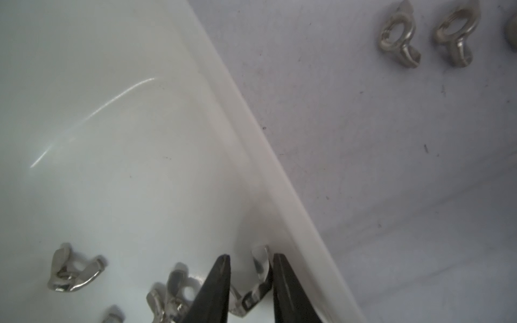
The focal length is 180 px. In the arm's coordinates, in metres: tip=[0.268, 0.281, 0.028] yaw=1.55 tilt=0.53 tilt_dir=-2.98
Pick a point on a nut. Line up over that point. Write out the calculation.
Nut: pixel (252, 299)
Where the gripper would land: (256, 253)
Gap right in the image ≈ -0.002 m
Gap up in the image ≈ -0.019 m
Image right, in the arm's axes = (cos(yaw), sin(yaw)) = (cos(1.55), sin(1.55)) = (0.021, 1.000)
Image up, in the arm's axes = (-sin(yaw), cos(yaw)) = (-1.000, 0.021)
Move = gap right × image right + gap up × image up = -0.002 × (0.021, 1.000) + (-0.019) × (-1.000, 0.021) = (0.019, -0.002) m
Target = tip + move = (0.268, 0.281) + (0.019, -0.002) = (0.287, 0.279) m
Distance to move = √(0.019² + (-0.002)²) = 0.019 m
Lined up before moving (within 0.02 m)? 0.019 < 0.02, so yes
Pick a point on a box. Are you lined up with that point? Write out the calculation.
Box: pixel (112, 181)
Where the gripper would land: (256, 253)
Gap right in the image ≈ -0.092 m
Gap up in the image ≈ 0.039 m
Image right, in the arm's axes = (cos(yaw), sin(yaw)) = (cos(1.55), sin(1.55)) = (0.021, 1.000)
Image up, in the arm's axes = (-sin(yaw), cos(yaw)) = (-1.000, 0.021)
Move = gap right × image right + gap up × image up = -0.092 × (0.021, 1.000) + 0.039 × (-1.000, 0.021) = (-0.041, -0.091) m
Target = tip + move = (0.268, 0.281) + (-0.041, -0.091) = (0.227, 0.190) m
Distance to move = √((-0.041)² + (-0.091)²) = 0.100 m
Lined up (within 0.02 m)? 0.100 ≥ 0.02, so no
